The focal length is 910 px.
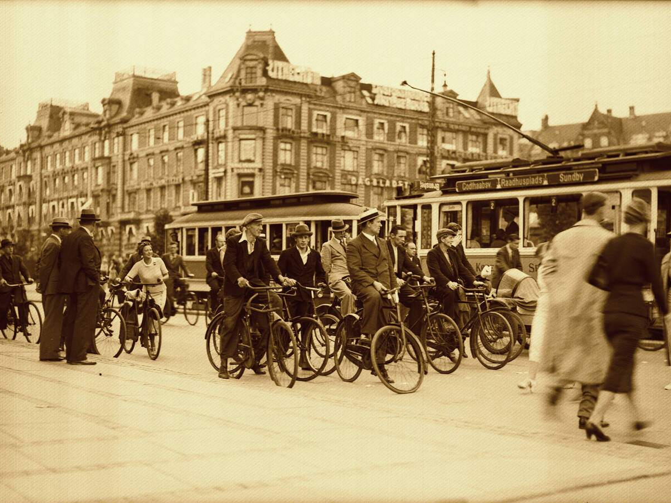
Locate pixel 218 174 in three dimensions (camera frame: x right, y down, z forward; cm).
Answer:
(-803, -525, 6229)

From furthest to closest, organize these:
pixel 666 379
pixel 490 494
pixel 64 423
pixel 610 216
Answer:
pixel 610 216 > pixel 666 379 > pixel 64 423 > pixel 490 494

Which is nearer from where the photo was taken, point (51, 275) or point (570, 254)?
point (570, 254)

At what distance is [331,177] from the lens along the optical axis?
2591 inches

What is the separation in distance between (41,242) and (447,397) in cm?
431

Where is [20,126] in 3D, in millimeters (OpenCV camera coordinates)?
(-1549, -616, 4468)

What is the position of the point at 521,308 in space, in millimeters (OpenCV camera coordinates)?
(2879, 882, 14003)

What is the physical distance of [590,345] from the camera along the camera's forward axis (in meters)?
7.04

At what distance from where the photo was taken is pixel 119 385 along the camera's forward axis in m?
9.15

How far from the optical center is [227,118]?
61847 mm

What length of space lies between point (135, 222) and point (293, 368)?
3975cm

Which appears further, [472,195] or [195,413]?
[472,195]

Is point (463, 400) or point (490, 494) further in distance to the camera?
point (463, 400)

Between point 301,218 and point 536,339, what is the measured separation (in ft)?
51.1

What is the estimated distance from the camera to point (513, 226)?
16985 millimetres

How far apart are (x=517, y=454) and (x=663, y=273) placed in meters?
4.92

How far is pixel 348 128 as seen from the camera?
217 feet

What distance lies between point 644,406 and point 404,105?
6058 cm

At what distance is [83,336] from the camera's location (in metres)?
11.5

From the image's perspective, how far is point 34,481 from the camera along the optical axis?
4816mm

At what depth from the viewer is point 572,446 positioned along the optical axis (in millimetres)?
6602

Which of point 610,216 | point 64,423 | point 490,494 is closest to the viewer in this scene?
point 490,494

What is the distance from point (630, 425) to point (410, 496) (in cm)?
308
